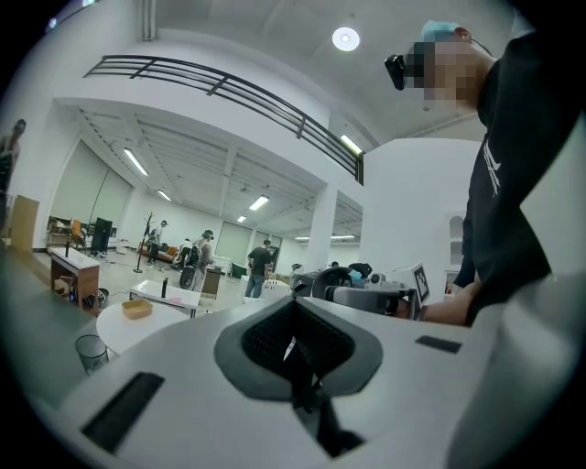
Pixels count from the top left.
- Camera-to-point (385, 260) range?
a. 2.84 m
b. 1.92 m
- b.
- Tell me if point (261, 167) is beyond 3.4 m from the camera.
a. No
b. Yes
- a.
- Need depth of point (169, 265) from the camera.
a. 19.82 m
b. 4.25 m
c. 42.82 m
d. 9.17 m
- b.
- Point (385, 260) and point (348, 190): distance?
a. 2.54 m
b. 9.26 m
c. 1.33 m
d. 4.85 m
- c.
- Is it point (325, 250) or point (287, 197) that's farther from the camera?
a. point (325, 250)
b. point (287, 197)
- b.
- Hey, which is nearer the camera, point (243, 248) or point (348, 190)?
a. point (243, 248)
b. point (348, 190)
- b.
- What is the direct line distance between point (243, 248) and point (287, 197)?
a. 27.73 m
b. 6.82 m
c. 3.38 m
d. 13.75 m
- c.
